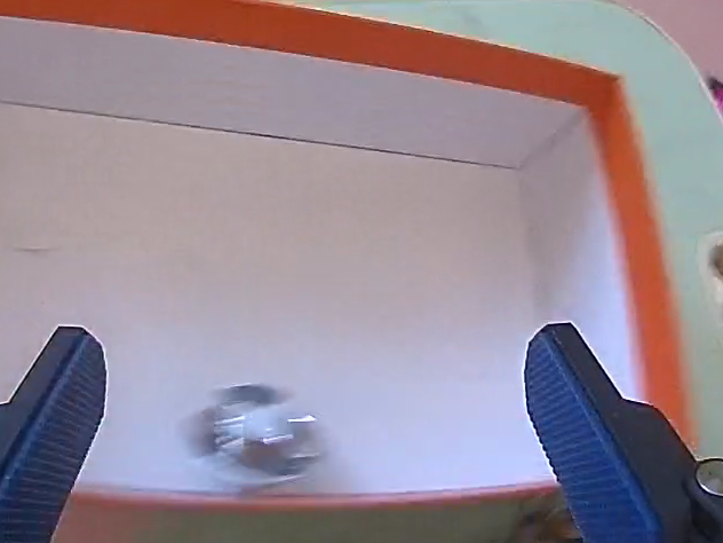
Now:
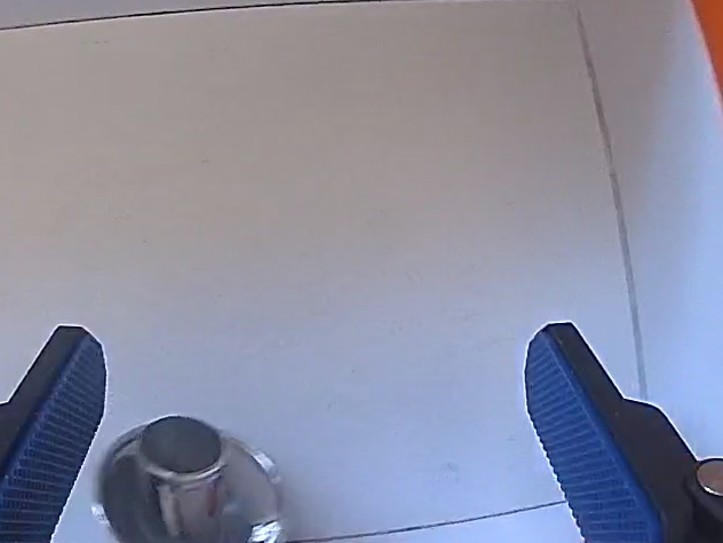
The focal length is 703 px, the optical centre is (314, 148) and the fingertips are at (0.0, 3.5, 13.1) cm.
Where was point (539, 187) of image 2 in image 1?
[491, 291]
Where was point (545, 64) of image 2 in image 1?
[497, 213]
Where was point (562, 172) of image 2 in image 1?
[502, 288]
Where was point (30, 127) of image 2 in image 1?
[157, 201]
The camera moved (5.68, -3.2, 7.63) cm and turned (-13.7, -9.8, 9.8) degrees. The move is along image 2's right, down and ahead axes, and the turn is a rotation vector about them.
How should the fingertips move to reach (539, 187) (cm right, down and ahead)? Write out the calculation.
Same point in image 1: (491, 291)
Lens distortion: small
Without the rotation = (491, 291) rotated by (13.7, 9.8, -9.8) degrees = (631, 81)
Parallax in y = 81 - 187 = -106 px
Pixels from centre = 81 - 148 = -67 px
Depth = (focal length * move down - pixels from centre * move ahead) / parallax = (703 * (-3.2) - (-67) * 7.63) / (-106) = (-2249.6 - (-511.21)) / (-106) = -1738.39 / (-106) = 16.4 cm
Right of the camera: about 5.4 cm
Down from the camera: about 0.9 cm
From the fingertips = (right, down, depth) - fingertips = (5.4, 0.9, 16.4) - (0.0, 3.5, 13.1) = (5.4, -2.6, 3.3) cm
Is that point where the fingertips would close? no
